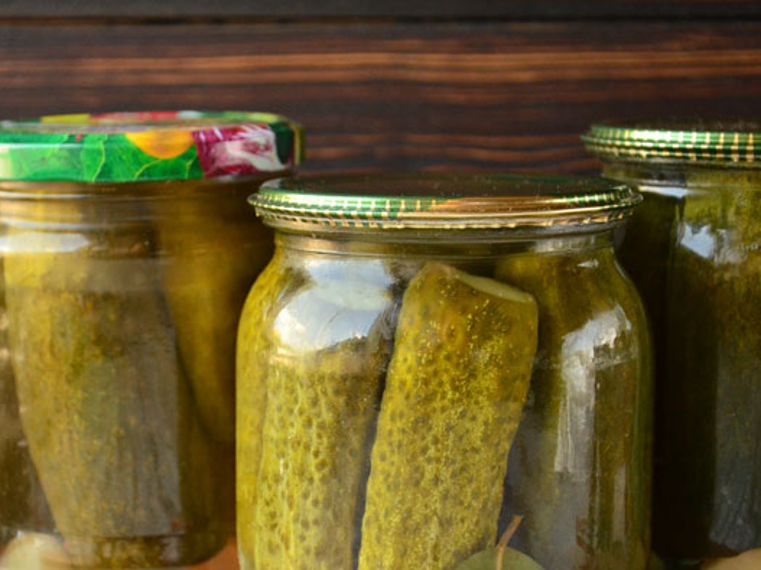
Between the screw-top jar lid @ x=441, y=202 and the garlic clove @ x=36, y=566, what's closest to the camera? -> It's the screw-top jar lid.
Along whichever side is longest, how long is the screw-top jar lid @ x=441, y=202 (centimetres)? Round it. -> Looks like 9 centimetres.
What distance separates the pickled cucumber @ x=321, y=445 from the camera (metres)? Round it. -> Close to 0.42 metres.
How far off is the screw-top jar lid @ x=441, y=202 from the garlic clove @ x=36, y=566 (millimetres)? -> My estimate is 153 millimetres.
